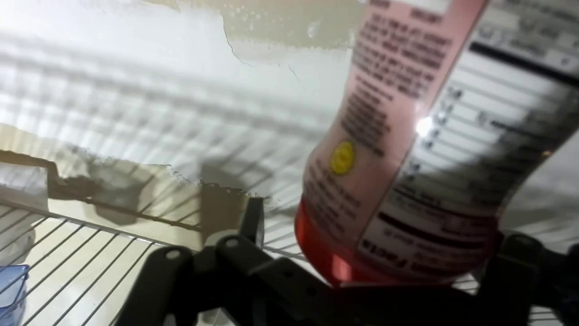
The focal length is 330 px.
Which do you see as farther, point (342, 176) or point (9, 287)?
point (9, 287)

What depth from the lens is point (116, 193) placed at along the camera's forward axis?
1.526 ft

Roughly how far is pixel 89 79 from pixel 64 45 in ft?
0.14

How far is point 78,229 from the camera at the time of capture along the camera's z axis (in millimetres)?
455

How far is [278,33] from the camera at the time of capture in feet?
1.15

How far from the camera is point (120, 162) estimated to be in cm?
44.5

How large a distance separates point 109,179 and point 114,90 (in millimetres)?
127

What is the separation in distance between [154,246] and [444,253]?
1.439 feet

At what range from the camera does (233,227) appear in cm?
45.9

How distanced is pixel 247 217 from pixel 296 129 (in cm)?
26.6

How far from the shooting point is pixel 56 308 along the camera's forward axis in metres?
0.35

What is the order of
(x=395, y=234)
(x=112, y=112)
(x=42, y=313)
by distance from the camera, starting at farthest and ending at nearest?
(x=112, y=112), (x=42, y=313), (x=395, y=234)

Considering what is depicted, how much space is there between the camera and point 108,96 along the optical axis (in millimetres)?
410

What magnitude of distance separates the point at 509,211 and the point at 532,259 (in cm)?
33.7

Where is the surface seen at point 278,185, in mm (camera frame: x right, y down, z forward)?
(-17, 26, 424)

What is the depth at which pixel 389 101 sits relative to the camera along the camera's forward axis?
0.298 feet

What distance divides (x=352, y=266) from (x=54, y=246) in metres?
0.46

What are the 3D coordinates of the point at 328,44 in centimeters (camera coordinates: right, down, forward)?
(3.8, -12.6, 34.6)

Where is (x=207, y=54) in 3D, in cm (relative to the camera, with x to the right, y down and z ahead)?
(-9.4, -12.4, 37.1)

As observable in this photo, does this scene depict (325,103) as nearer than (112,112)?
Yes

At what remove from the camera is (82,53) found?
39.2cm

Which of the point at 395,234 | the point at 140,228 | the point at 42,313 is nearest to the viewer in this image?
the point at 395,234

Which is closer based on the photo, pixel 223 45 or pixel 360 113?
pixel 360 113
